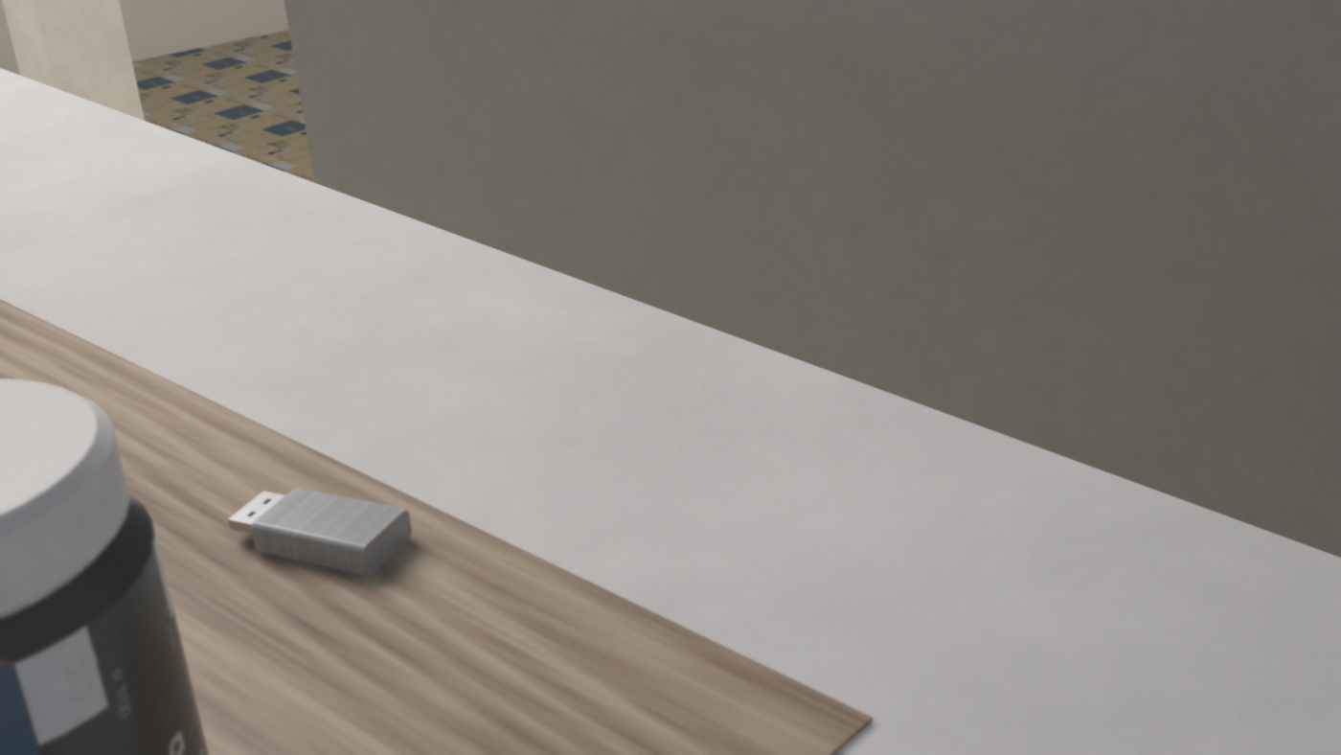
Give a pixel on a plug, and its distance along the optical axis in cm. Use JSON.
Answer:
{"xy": [324, 529], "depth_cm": 38.2}

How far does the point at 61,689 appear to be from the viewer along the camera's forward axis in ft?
0.753

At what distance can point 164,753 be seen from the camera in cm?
25.0

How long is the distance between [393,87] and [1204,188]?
1.757 ft

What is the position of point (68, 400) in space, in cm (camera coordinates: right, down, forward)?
(-9.3, 0.3, 25.0)

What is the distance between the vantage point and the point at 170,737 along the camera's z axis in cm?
25.2

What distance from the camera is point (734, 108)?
30.82 inches

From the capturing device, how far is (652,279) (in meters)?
0.875

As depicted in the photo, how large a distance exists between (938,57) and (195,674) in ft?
1.462

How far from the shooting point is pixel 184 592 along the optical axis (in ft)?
1.236

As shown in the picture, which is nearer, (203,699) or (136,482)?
(203,699)

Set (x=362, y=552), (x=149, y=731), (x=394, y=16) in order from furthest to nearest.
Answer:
(x=394, y=16)
(x=362, y=552)
(x=149, y=731)

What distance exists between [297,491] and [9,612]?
0.572ft

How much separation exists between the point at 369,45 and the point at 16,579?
2.647 feet

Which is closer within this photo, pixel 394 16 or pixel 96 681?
pixel 96 681

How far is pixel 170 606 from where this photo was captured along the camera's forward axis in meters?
0.256

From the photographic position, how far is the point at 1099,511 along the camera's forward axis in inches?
15.19

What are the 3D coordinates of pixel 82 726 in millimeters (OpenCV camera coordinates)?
(-85, 50, 234)
